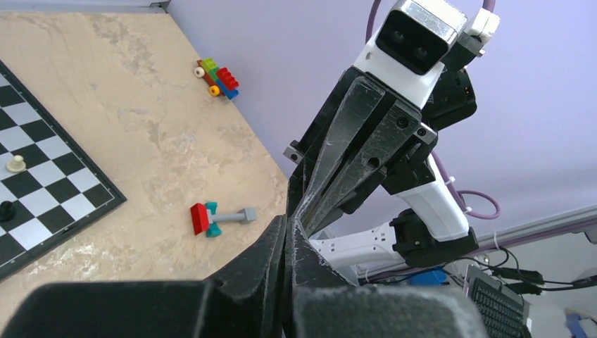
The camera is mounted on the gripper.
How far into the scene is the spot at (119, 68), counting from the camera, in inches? 27.1 in.
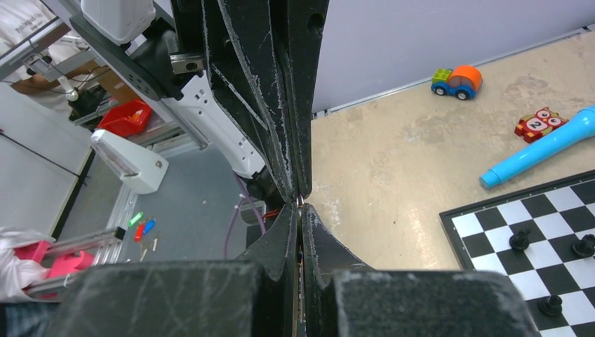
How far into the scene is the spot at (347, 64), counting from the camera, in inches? 29.8 in.
